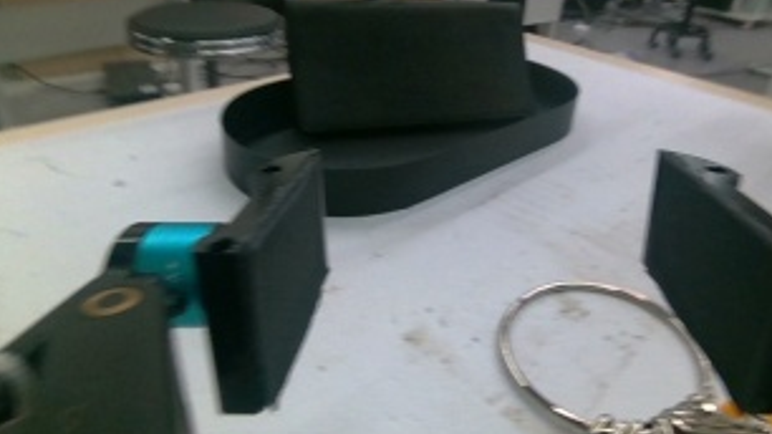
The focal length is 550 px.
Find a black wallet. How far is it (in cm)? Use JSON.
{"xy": [404, 64], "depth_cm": 40.4}
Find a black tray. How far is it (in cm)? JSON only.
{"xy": [389, 167], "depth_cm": 29.8}
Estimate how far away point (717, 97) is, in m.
0.55
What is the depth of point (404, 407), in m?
0.20
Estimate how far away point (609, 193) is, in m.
0.36
